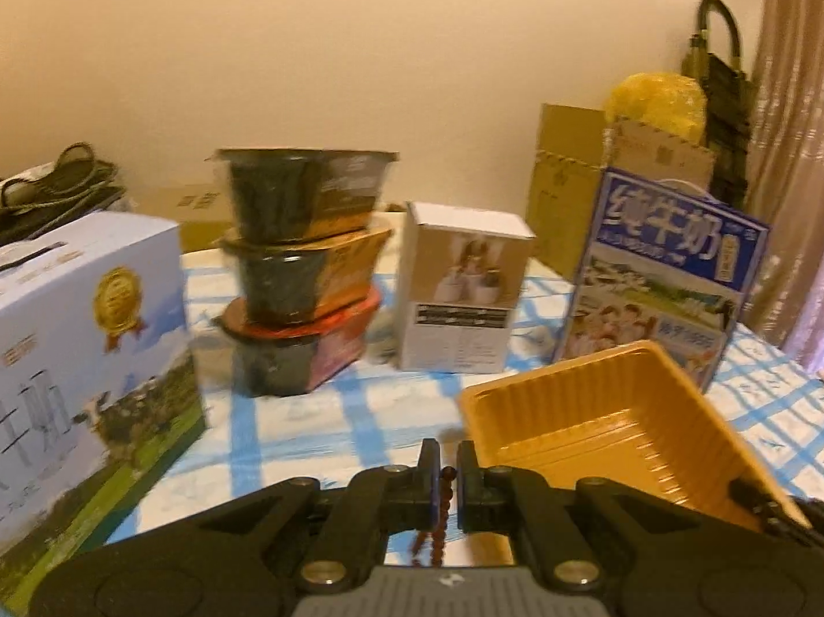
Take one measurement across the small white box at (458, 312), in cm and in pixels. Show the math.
Physical size ≈ 19.3 cm
Edge pixels: (451, 372), (471, 209)
Size in the image = √((471 − 451)² + (372 − 209)²) = 164 px
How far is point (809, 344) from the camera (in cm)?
125.3
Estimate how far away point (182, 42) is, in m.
0.71
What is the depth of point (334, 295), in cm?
41.9
